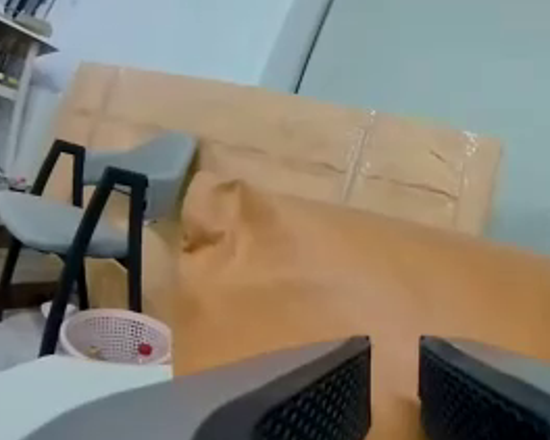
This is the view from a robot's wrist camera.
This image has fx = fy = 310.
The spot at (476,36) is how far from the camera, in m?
0.903 m.
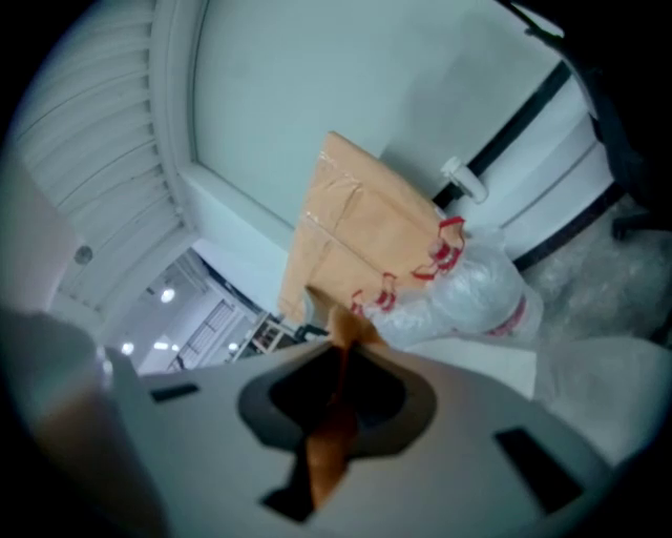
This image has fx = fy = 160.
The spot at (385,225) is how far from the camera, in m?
0.603 m.
